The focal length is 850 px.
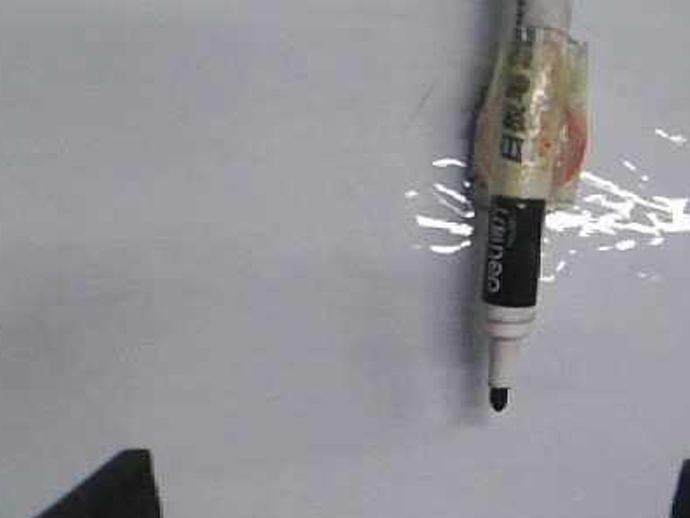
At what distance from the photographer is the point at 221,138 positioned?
0.762 ft

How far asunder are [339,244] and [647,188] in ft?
0.29

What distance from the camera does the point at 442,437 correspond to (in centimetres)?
24.3

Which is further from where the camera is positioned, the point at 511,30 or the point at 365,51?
the point at 365,51

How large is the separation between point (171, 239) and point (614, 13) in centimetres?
13.4

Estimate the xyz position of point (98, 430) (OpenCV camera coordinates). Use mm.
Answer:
(-67, 47, 243)

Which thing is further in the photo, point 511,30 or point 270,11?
point 270,11

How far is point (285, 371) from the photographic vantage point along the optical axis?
0.789 feet

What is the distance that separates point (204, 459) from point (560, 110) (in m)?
0.14

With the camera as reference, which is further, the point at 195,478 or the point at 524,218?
the point at 195,478

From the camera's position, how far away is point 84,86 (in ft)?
0.76

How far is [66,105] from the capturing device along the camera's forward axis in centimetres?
23.2

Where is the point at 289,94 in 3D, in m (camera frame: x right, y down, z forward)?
(-0.015, -0.044, 0.231)

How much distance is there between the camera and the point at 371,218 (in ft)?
0.77

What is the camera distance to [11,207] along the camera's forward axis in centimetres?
23.5

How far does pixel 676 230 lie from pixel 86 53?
166mm

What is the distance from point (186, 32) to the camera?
229 millimetres

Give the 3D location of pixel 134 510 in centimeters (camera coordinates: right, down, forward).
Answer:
(-2.4, 2.9, 10.1)

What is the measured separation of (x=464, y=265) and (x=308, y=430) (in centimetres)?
6.4

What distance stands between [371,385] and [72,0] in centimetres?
12.8

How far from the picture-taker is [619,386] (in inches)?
9.55
